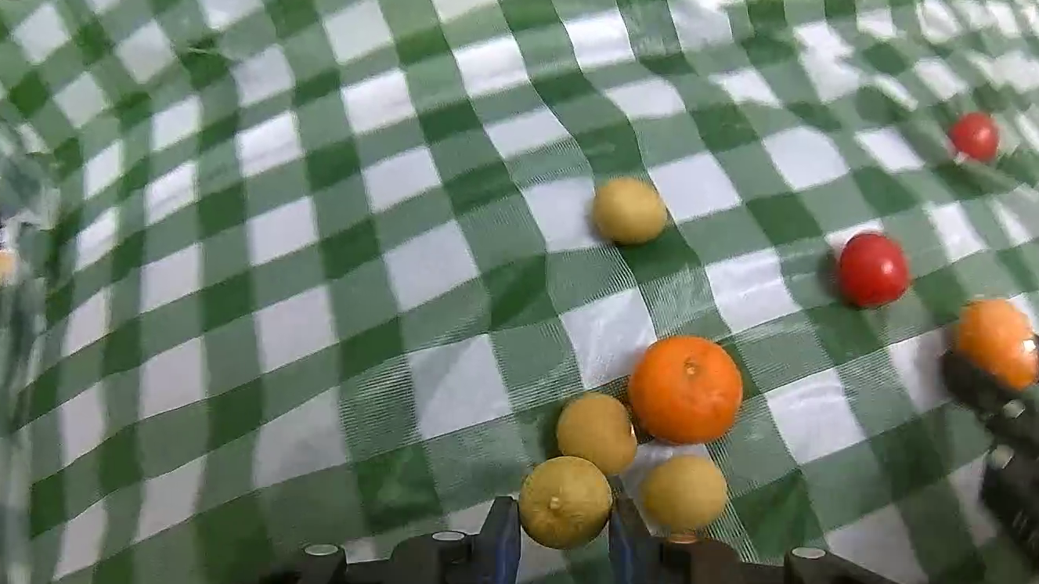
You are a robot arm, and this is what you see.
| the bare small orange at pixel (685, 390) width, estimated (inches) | 1.5 |
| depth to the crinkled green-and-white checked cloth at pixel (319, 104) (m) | 0.265 |
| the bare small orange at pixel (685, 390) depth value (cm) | 18.5 |
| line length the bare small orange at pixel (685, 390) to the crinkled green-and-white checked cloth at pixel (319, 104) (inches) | 9.3 |
